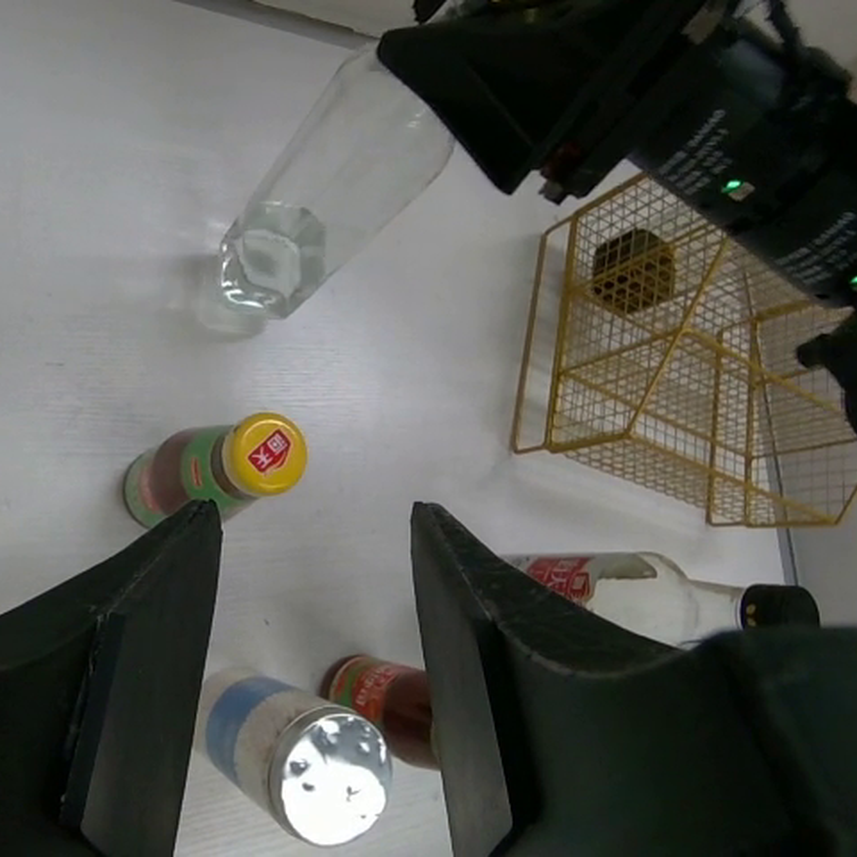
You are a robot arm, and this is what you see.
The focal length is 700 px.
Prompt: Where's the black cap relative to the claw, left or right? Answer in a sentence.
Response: To bring the tool in line with the black cap, nudge it right.

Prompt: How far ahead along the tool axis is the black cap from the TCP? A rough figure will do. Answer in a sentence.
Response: The approach depth from the fingertips to the black cap is about 0.06 m.

